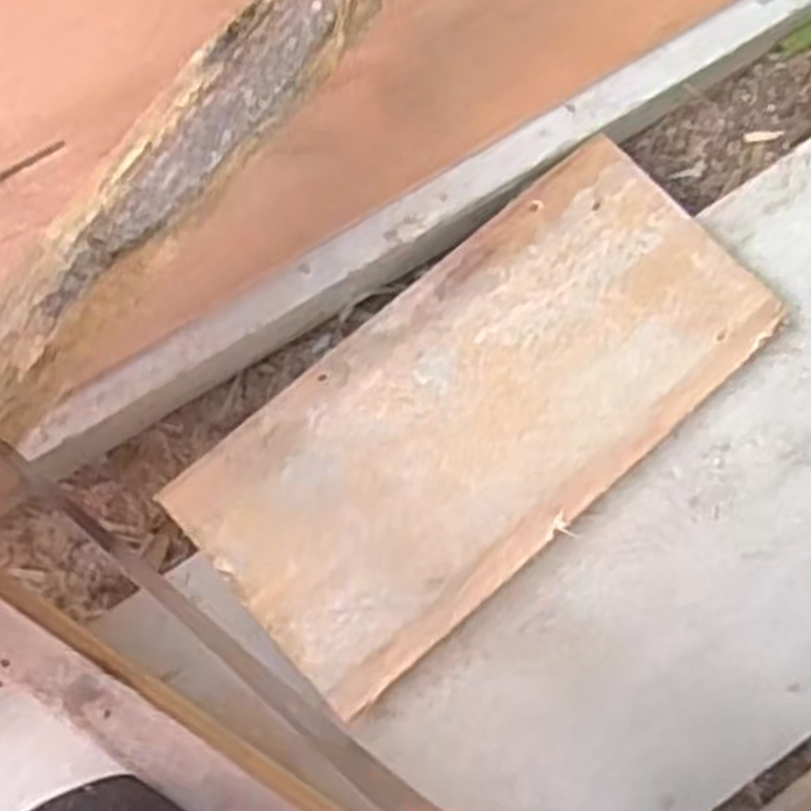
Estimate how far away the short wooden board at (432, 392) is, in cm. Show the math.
Opposite edges: (252, 618), (698, 223)
True size ≈ 37.2 cm
Size in pixels = √((698 - 252)² + (618 - 223)²) = 596 px
Focal length ≈ 1010 px
Depth = focal length · true size / size in pixels = 1010 · 37.2 / 596 = 63.0 cm
